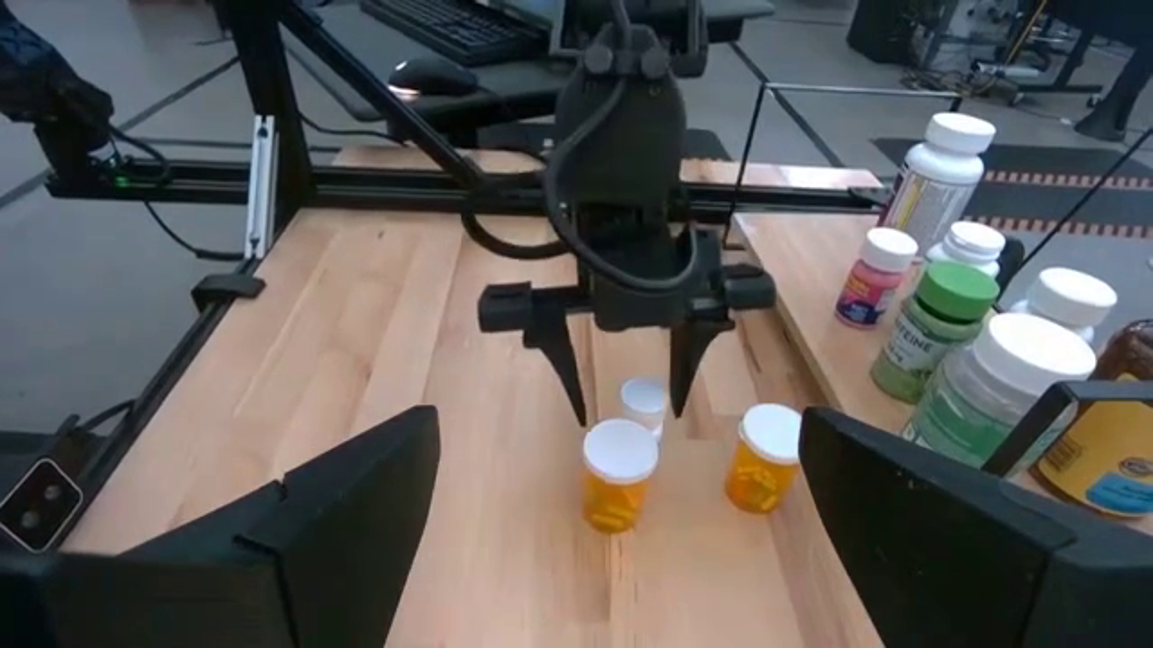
Q: To set a cup down right next to the pink bottle at 890,245, which side of the image should it go on, left or right?
A: Right.
Q: Sweeping your eyes across the image from right to left, which do you reach first, the pink bottle at 890,245 or the small white bottle at 1071,297?
A: The small white bottle.
Q: Suppose the small white bottle at 1071,297 gets bumped leftward in the photo. Does that move it toward the centre?
A: Yes.
